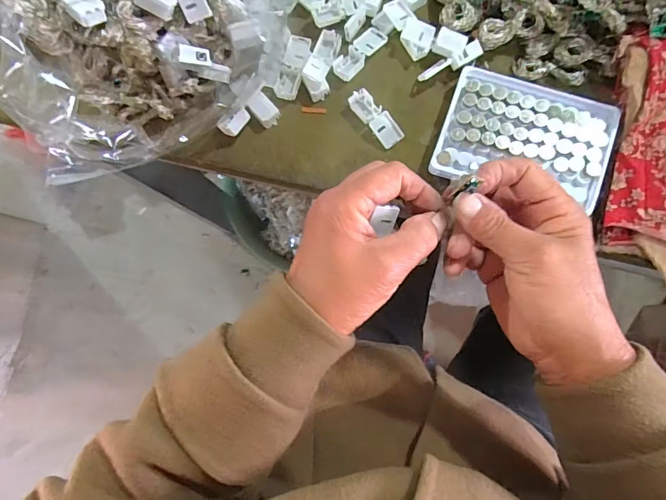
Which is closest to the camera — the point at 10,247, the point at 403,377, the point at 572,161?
the point at 572,161

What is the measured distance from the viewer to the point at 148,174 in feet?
2.301

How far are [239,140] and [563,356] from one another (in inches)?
11.83

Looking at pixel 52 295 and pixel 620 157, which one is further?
pixel 52 295

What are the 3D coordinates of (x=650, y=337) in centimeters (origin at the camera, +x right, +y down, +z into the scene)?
(68.6, 18.9, 86.1)

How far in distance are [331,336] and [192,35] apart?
27.2 cm

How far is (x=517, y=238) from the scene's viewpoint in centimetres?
22.9

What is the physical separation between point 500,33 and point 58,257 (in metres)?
1.194

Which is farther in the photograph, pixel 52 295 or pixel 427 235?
pixel 52 295

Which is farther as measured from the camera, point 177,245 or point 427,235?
point 177,245

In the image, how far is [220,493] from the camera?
25.3 centimetres

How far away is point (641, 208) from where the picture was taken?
0.307 m

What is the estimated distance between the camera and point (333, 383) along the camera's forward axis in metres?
0.414

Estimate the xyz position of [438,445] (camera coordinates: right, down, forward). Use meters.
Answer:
(0.079, 0.146, 0.306)

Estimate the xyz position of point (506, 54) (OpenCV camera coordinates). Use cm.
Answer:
(15.1, -16.9, 35.2)

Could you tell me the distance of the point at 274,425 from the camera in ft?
0.784

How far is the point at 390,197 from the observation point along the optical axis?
0.807 ft

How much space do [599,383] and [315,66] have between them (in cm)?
30.9

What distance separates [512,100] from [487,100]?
20 mm

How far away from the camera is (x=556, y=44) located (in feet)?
1.111

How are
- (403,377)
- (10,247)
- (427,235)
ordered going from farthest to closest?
(10,247), (403,377), (427,235)

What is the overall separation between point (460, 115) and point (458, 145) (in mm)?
24

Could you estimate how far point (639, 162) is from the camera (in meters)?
0.311
